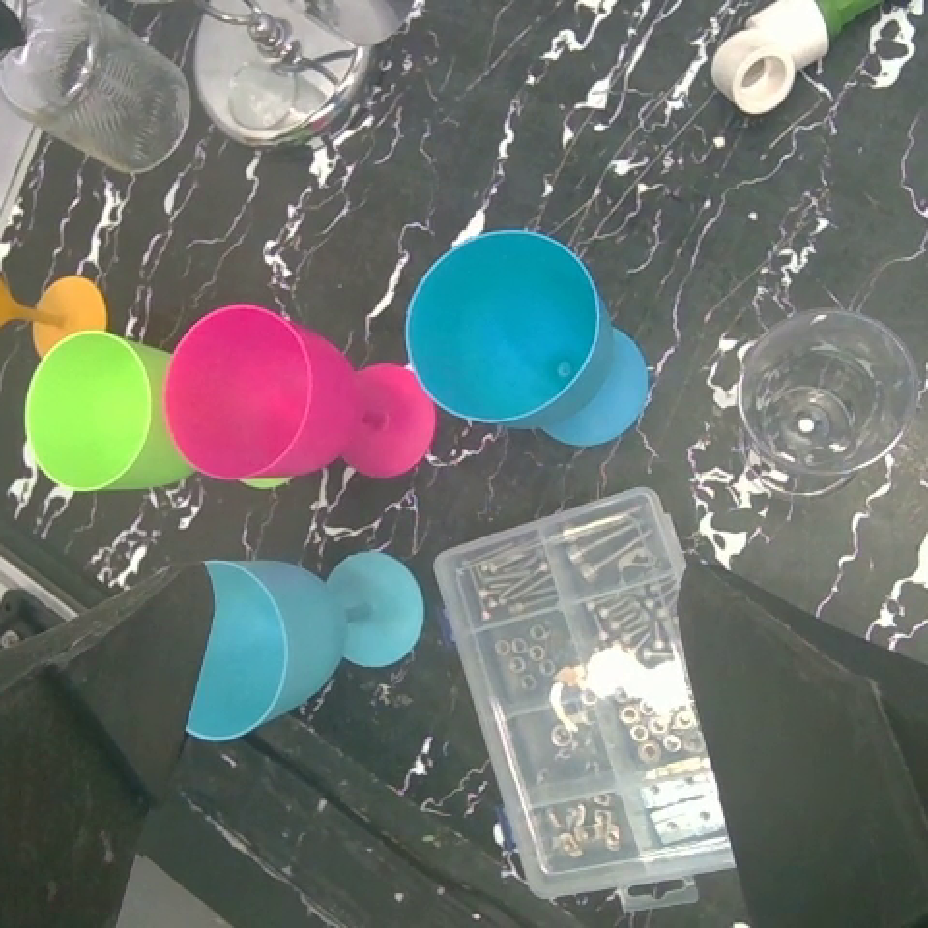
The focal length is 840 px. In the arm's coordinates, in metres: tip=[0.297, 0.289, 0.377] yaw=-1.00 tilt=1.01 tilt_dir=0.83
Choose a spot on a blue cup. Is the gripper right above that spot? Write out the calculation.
Blue cup: pixel (522, 358)
Going straight down, the gripper lands at: (679, 551)
Offset right in the picture ≈ -0.071 m
Offset up in the picture ≈ 0.105 m
Picture right, in the arm's axes = (cos(yaw), sin(yaw)) = (cos(-1.00), sin(-1.00)) = (0.540, -0.841)
Picture up, in the arm's axes = (-sin(yaw), cos(yaw)) = (0.841, 0.540)
Move = offset right * picture right + offset up * picture up = -0.071 * (0.540, -0.841) + 0.105 * (0.841, 0.540) = (0.050, 0.116) m
Goal = tip + move = (0.297, 0.289) + (0.050, 0.116) = (0.347, 0.405) m
Length of the move = sqrt(0.050^2 + 0.116^2) = 0.126 m
Lined up (within 0.02 m)? 0.126 >= 0.02, so no
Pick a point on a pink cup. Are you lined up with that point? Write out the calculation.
Pink cup: pixel (279, 410)
Going straight down, the gripper lands at: (679, 551)
Offset right in the picture ≈ -0.209 m
Offset up in the picture ≈ 0.082 m
Picture right, in the arm's axes = (cos(yaw), sin(yaw)) = (cos(-1.00), sin(-1.00)) = (0.540, -0.841)
Picture up, in the arm's axes = (-sin(yaw), cos(yaw)) = (0.841, 0.540)
Move = offset right * picture right + offset up * picture up = -0.209 * (0.540, -0.841) + 0.082 * (0.841, 0.540) = (-0.044, 0.220) m
Goal = tip + move = (0.297, 0.289) + (-0.044, 0.220) = (0.253, 0.509) m
Length of the move = sqrt((-0.044)^2 + 0.220^2) = 0.224 m
Lined up (within 0.02 m)? 0.224 >= 0.02, so no
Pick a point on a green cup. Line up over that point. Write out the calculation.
Green cup: pixel (95, 426)
Going straight down, the gripper lands at: (679, 551)
Offset right in the picture ≈ -0.295 m
Offset up in the picture ≈ 0.072 m
Picture right, in the arm's axes = (cos(yaw), sin(yaw)) = (cos(-1.00), sin(-1.00)) = (0.540, -0.841)
Picture up, in the arm's axes = (-sin(yaw), cos(yaw)) = (0.841, 0.540)
Move = offset right * picture right + offset up * picture up = -0.295 * (0.540, -0.841) + 0.072 * (0.841, 0.540) = (-0.099, 0.287) m
Goal = tip + move = (0.297, 0.289) + (-0.099, 0.287) = (0.198, 0.576) m
Length of the move = sqrt((-0.099)^2 + 0.287^2) = 0.304 m
Lined up to begin with (within 0.02 m)? 0.304 >= 0.02, so no
